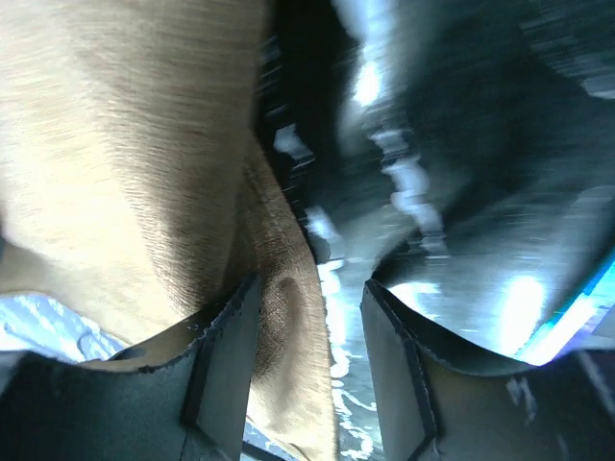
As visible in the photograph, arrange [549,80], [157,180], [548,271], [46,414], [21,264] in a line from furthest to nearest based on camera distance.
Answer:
[21,264] > [157,180] > [548,271] > [549,80] > [46,414]

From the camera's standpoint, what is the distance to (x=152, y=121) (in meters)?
0.125

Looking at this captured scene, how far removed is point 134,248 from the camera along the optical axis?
21.5cm

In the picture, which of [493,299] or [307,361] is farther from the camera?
[307,361]

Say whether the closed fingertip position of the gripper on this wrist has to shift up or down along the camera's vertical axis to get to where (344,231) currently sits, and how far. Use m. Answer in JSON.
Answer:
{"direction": "up", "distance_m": 0.020}

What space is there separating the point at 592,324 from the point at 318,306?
0.102m

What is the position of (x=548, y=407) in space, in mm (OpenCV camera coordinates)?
(24, 17, 37)

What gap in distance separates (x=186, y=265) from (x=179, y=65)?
7.5 cm

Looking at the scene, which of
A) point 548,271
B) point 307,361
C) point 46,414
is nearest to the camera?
point 46,414

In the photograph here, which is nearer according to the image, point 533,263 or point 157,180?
point 533,263

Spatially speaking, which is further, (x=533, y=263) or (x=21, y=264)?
(x=21, y=264)

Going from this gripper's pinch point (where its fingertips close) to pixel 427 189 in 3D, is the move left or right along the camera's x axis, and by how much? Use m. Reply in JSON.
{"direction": "right", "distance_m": 0.036}

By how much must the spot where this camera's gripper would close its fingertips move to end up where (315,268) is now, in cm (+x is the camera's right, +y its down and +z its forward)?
(0.4, -0.5, 0.9)

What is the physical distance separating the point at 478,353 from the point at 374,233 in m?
0.064

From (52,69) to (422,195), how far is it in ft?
0.496

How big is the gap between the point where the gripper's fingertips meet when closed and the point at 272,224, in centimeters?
2.7

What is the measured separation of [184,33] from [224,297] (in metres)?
0.079

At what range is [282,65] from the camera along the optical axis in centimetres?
10.9

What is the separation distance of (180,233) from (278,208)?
0.039 m

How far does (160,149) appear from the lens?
129mm

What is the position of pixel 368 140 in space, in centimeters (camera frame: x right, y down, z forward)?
(1.7, -2.8, 11.2)

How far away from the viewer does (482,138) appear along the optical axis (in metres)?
0.096

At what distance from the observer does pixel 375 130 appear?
0.356 feet

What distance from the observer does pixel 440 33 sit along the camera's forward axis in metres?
0.086

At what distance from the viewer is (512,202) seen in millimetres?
103

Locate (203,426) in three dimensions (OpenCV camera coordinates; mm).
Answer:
(-22, 39, 76)

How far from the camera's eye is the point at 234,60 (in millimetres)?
112
